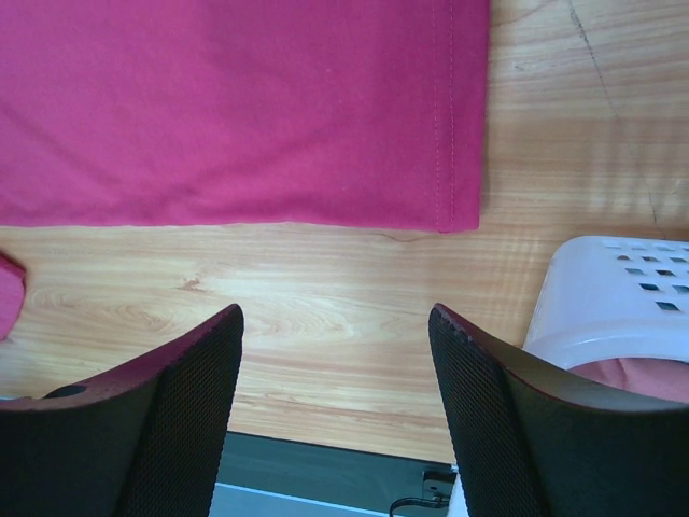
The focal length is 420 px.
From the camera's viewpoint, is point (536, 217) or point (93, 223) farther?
point (93, 223)

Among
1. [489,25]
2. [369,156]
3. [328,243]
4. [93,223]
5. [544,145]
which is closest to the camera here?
[489,25]

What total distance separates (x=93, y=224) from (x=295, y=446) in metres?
0.28

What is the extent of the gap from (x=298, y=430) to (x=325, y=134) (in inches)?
11.78

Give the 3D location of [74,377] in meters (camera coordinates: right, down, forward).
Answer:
(-0.279, 0.127, 0.435)

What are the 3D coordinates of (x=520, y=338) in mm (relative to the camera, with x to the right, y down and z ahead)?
(115, 52, 265)

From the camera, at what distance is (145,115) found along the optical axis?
8.77 inches

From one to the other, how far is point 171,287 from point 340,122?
186mm

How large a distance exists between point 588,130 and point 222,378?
0.18 m

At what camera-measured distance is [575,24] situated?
158 mm

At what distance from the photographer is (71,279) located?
330 millimetres

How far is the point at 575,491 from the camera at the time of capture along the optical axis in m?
0.06

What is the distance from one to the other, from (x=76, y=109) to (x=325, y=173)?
144 millimetres

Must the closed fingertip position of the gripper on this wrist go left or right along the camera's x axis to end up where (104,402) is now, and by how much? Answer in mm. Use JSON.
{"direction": "left", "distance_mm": 36}

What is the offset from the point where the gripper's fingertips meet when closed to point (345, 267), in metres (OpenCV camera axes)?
(0.004, -0.013, 0.111)

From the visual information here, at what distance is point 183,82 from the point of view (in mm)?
207

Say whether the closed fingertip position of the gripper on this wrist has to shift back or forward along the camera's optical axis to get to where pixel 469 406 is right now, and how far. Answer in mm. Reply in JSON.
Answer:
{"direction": "back", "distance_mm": 44}

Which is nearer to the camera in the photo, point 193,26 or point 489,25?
point 489,25

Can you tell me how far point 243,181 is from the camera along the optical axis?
0.24 m

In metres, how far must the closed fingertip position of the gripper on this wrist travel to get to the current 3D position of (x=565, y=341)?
0.07

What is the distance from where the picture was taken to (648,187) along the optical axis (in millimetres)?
190

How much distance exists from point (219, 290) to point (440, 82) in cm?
20.2

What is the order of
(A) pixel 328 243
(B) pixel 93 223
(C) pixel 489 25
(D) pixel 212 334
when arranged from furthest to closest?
(B) pixel 93 223, (A) pixel 328 243, (C) pixel 489 25, (D) pixel 212 334

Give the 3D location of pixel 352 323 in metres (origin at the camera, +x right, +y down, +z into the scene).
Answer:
(0.009, 0.046, 0.290)

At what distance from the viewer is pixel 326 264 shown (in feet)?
0.86

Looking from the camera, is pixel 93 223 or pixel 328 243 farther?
pixel 93 223

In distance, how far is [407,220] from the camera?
0.23m
